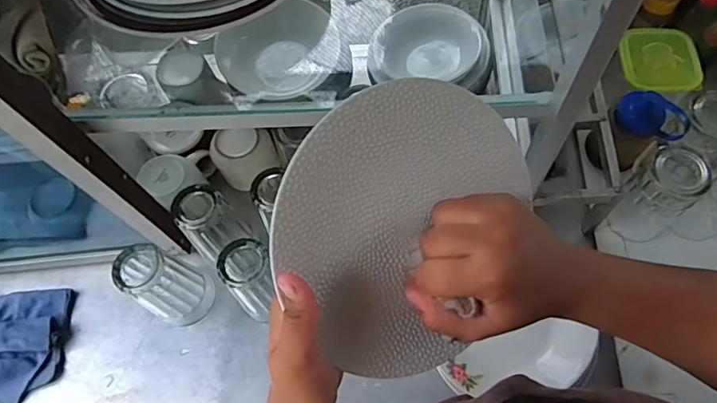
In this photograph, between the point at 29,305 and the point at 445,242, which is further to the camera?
the point at 29,305

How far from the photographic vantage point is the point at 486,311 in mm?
305

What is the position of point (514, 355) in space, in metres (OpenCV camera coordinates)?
(0.179, 0.176, 0.545)

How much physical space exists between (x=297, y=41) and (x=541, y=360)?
526 millimetres

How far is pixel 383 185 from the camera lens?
334 millimetres

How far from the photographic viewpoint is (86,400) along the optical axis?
0.61 metres

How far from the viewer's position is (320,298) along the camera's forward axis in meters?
0.32

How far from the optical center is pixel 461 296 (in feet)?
0.98

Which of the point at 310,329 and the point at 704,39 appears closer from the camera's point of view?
the point at 310,329

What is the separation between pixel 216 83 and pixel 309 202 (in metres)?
0.49

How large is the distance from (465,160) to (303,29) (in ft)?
1.42

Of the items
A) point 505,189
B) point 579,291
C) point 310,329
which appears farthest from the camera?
point 505,189

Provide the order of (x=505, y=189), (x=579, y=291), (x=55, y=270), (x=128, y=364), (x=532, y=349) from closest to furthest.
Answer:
(x=579, y=291) < (x=505, y=189) < (x=532, y=349) < (x=128, y=364) < (x=55, y=270)

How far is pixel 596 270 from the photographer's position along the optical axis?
1.075 ft

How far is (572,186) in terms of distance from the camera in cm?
68.7

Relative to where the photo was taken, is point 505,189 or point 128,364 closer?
point 505,189

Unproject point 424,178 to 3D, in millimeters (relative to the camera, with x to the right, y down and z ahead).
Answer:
(48, -16, 348)

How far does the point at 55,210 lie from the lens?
0.69 m

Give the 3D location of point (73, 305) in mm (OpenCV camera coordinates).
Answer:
(-369, 137, 669)

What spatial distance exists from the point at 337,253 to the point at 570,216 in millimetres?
447

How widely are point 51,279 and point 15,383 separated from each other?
0.13 meters

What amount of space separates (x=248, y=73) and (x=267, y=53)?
3.9cm

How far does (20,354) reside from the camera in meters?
0.64
